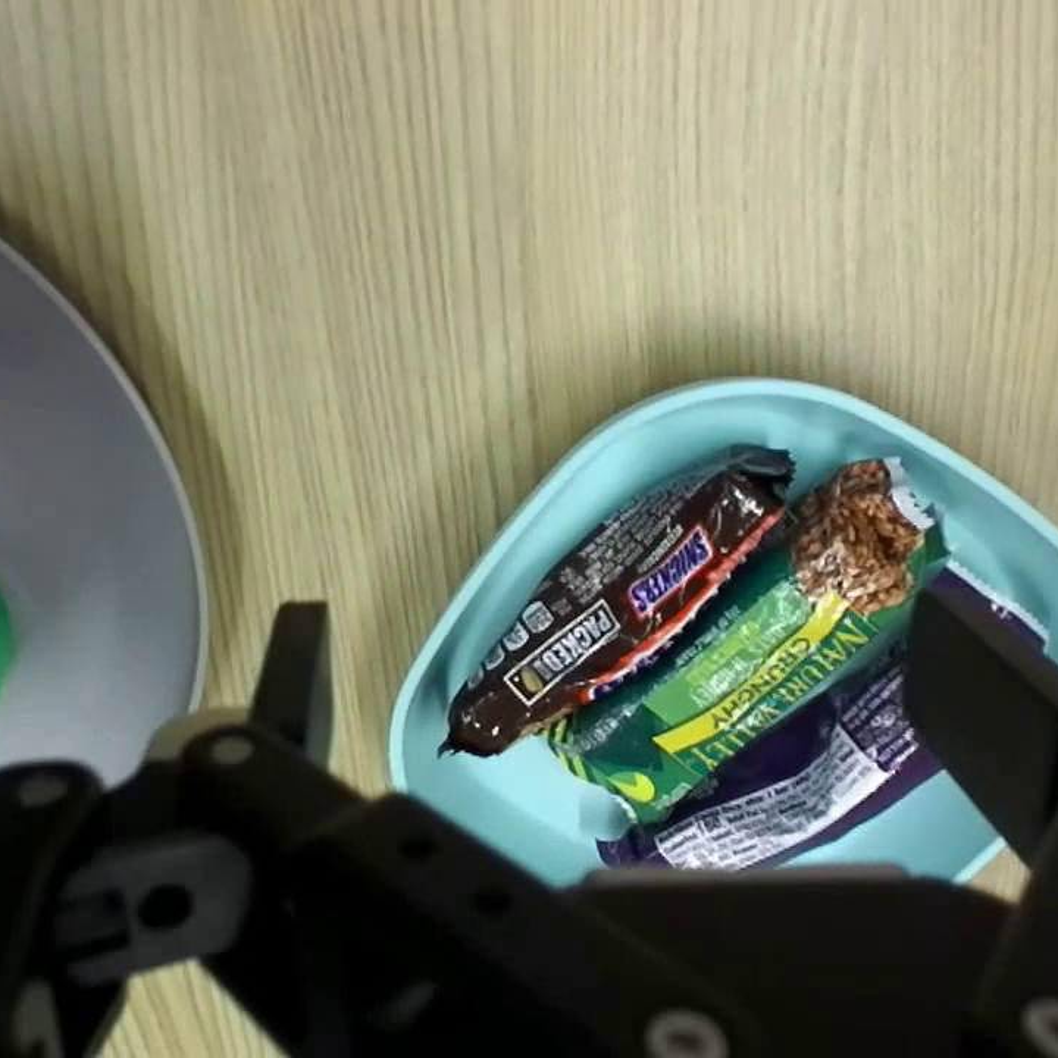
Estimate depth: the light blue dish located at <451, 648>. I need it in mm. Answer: That's 323 mm.
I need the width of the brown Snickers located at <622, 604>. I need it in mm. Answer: Approximately 37 mm.
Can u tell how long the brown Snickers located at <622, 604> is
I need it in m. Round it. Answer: Approximately 0.13 m.
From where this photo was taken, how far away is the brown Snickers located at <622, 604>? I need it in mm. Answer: 301 mm from the camera.
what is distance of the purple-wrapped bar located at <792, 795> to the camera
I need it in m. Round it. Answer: Around 0.32 m.
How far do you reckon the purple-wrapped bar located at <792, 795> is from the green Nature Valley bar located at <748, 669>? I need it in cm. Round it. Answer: 5 cm
